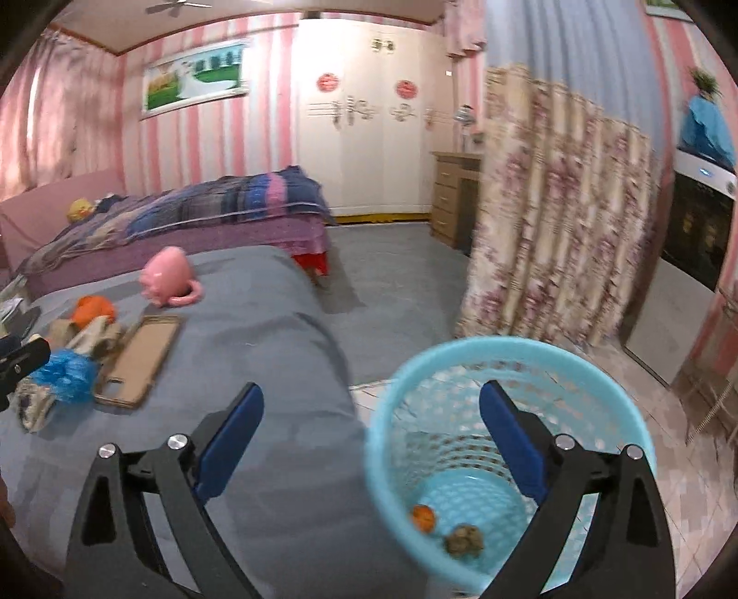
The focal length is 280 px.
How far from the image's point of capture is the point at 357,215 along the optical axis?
265.9cm

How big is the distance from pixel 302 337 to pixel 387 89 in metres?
2.753

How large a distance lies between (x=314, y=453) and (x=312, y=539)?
0.064 metres

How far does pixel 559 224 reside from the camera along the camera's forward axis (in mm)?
680

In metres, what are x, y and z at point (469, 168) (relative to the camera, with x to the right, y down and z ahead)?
(0.689, -0.928, 1.728)

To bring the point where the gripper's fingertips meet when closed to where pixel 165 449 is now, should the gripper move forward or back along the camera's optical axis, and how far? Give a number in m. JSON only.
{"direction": "back", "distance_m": 0.071}

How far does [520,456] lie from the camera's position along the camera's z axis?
69mm

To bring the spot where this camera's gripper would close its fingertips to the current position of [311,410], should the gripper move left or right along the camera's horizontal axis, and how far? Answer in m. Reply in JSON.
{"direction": "left", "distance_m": 0.047}

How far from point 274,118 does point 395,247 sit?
2028 mm

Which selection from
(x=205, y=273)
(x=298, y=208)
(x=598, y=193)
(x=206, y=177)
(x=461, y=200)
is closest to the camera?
(x=205, y=273)

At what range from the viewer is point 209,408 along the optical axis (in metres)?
0.199

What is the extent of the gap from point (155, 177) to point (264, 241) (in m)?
2.532

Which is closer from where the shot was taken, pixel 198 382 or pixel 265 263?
pixel 198 382

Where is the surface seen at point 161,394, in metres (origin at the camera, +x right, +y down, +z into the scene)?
(-0.194, 0.086, 0.203)

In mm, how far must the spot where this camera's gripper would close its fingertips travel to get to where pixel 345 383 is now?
149

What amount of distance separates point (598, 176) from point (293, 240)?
1.241m

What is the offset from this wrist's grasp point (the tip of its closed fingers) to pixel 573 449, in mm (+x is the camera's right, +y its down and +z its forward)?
(56, 5, -72)

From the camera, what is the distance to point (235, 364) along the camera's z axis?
24.8 centimetres

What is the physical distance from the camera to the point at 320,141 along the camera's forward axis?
223.0cm

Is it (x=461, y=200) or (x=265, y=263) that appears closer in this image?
(x=265, y=263)

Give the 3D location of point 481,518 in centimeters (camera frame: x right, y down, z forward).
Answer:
(15.4, 29.8, 28.4)

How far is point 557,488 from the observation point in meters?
0.046

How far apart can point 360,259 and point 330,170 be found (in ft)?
3.616

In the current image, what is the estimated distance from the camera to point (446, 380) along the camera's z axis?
0.880 feet

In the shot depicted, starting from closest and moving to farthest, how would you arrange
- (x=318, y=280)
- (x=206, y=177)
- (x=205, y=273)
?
(x=205, y=273) → (x=318, y=280) → (x=206, y=177)

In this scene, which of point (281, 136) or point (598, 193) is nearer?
point (598, 193)

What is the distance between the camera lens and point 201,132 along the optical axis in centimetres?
227.7
